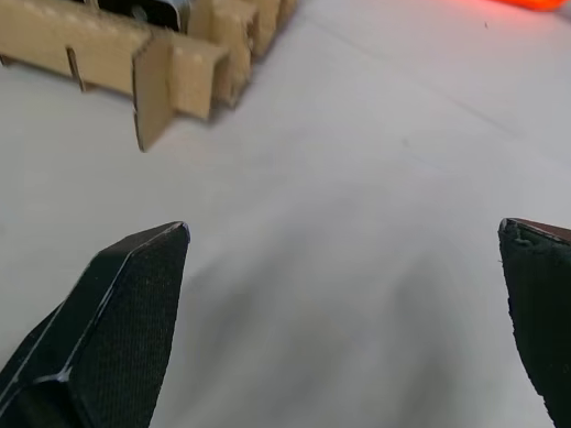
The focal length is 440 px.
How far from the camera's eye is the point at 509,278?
0.094 m

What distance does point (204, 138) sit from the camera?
209mm

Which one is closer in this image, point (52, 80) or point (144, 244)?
point (144, 244)

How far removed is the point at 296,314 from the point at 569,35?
1.274 ft

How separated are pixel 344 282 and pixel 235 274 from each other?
4.2cm

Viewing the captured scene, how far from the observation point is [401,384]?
14.4 centimetres

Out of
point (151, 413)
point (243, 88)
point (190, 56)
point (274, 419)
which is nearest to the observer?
point (151, 413)

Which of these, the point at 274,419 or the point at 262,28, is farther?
the point at 262,28

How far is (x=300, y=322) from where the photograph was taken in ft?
0.511

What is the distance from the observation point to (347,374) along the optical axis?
146 mm

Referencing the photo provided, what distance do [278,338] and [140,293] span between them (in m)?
0.083

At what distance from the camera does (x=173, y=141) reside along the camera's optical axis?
204mm

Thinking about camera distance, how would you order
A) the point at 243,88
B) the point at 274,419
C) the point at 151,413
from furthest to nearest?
1. the point at 243,88
2. the point at 274,419
3. the point at 151,413

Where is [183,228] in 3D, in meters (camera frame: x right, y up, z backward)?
(-0.023, -0.003, -0.100)

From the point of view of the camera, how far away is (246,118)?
222 millimetres

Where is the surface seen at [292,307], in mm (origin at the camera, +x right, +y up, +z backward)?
(2, -34, -159)

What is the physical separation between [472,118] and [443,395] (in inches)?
7.28

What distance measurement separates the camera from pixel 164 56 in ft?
0.627

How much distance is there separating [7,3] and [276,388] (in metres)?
0.200

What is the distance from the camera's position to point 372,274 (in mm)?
172

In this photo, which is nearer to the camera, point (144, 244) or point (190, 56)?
point (144, 244)

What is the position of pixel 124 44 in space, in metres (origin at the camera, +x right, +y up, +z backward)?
(-0.070, 0.074, -0.188)
